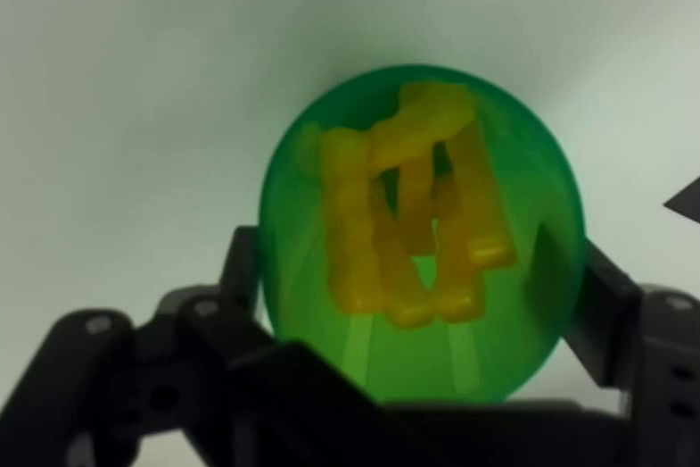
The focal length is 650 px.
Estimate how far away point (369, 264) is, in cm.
15.9
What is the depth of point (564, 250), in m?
0.145
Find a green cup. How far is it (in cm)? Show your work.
Location: (463, 361)
Opposite edges: (259, 233), (584, 233)
Apparent size = 584 - 259 = 325 px
True size ~ 7.4 cm
Depth = focal length * true size / apparent size = 650 * 7.4 / 325 = 14.8 cm
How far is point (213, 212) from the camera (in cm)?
23.3
